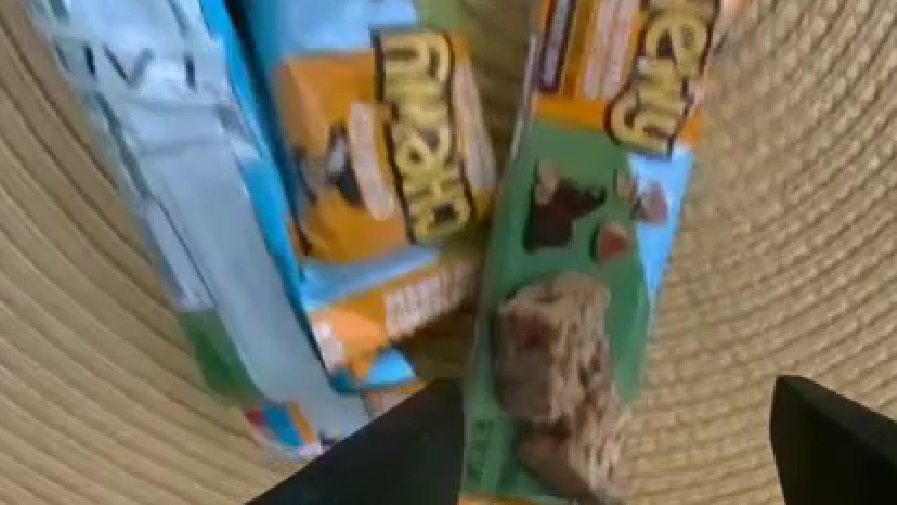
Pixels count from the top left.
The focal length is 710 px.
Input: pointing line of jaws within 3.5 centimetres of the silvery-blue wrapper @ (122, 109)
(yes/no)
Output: No
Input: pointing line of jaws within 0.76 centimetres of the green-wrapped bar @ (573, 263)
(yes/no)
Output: No
